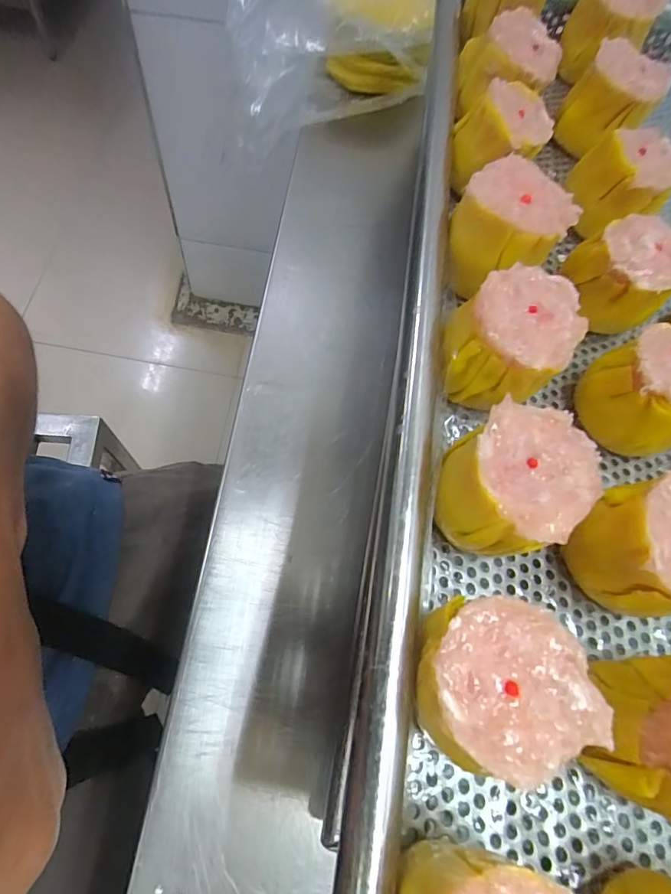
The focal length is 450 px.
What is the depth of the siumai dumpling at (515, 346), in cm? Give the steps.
Edges: (518, 264), (518, 402)
Physical size ≈ 4.3 cm
Size in pixels = 402 - 264 = 138 px
Depth = focal length * physical size / size in pixels = 450 * 4.3 / 138 = 14.0 cm
